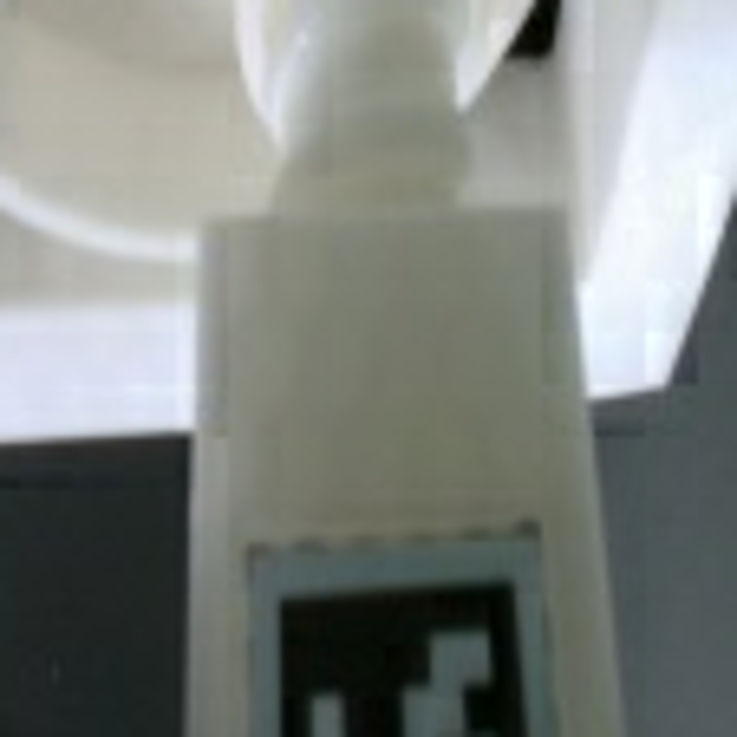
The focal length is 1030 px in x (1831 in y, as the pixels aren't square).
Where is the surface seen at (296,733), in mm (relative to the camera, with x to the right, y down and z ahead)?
(-5, 15, 75)

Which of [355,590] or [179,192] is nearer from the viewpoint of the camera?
[355,590]

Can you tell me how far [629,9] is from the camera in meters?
0.15

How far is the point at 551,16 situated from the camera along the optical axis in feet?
0.58

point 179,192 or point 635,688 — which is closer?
point 179,192

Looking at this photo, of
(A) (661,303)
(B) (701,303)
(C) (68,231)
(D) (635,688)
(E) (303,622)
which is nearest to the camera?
(E) (303,622)

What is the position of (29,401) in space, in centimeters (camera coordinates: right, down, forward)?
(-5.5, 0.3, 16.5)

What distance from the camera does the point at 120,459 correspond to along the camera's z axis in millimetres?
227

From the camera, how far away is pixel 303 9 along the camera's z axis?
0.09 m

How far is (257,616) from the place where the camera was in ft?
0.25

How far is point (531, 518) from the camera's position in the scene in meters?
0.08

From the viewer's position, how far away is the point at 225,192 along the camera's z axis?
0.499 ft

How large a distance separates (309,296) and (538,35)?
0.343 ft

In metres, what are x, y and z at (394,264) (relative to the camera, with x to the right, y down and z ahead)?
(0.002, -0.005, 0.085)

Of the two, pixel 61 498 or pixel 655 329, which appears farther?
pixel 61 498

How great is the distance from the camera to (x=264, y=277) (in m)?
0.08

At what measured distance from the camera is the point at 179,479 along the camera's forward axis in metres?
0.23

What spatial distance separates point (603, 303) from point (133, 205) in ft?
0.25

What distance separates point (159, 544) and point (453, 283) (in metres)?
0.17

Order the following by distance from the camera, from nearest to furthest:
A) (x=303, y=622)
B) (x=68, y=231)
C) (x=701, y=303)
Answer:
(x=303, y=622) < (x=68, y=231) < (x=701, y=303)

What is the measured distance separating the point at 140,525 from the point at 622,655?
0.450ft
